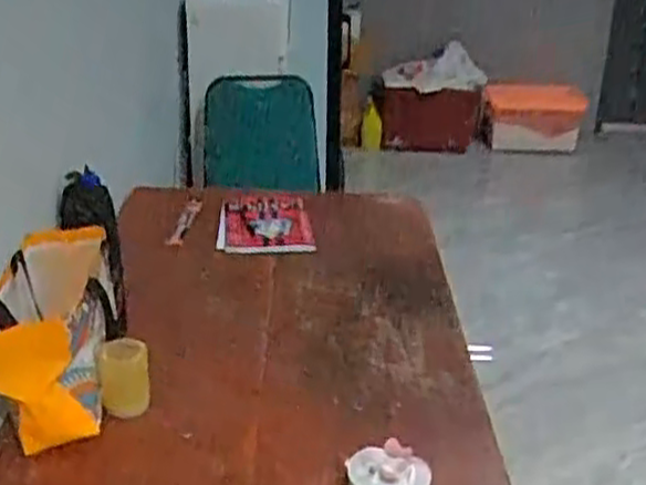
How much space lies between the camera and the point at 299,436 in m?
1.285

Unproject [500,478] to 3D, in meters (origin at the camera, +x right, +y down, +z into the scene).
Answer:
(0.213, 0.283, 1.018)

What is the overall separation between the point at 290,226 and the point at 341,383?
0.512 meters

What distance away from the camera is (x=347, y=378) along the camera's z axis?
125.9 centimetres

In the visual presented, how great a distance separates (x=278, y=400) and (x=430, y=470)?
0.362 meters

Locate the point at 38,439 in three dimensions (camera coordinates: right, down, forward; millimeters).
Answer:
(-349, 241, 1018)

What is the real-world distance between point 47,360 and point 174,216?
0.862 metres

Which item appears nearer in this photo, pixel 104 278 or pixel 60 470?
pixel 60 470

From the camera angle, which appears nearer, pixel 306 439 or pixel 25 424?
pixel 25 424

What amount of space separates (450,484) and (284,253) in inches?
27.65

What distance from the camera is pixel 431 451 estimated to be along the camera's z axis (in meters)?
1.056

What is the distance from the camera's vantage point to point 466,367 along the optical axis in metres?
1.330

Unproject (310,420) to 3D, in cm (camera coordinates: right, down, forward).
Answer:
(-1.9, 26.9, 127.2)

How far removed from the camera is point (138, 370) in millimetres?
1136

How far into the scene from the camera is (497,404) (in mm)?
2115

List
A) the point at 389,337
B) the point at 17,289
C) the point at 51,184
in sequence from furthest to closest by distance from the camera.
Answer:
the point at 51,184
the point at 389,337
the point at 17,289

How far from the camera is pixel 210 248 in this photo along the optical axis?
1.722 meters

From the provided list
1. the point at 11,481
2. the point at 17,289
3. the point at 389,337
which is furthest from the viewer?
the point at 389,337

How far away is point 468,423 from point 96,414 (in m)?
0.490

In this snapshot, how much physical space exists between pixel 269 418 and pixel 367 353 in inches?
8.06

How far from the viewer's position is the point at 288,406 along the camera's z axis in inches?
51.33

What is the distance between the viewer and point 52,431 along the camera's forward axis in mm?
1013

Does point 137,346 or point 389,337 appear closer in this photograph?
point 137,346
